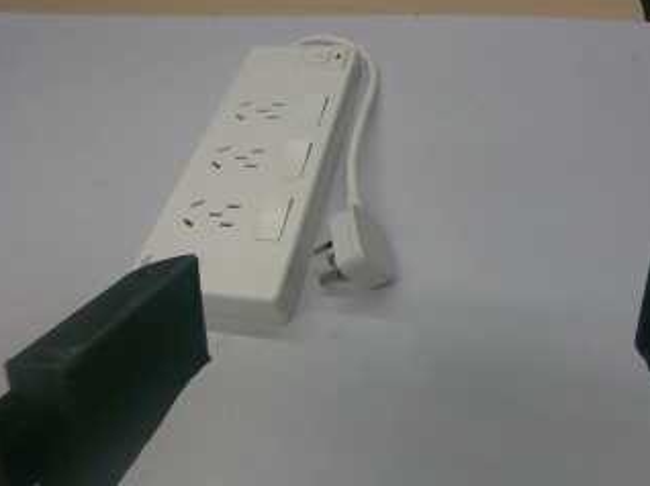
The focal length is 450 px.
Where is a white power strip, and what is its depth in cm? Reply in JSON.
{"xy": [252, 180], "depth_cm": 26.0}
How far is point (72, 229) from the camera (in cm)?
28.7
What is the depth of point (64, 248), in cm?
27.8
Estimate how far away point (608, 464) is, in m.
0.182
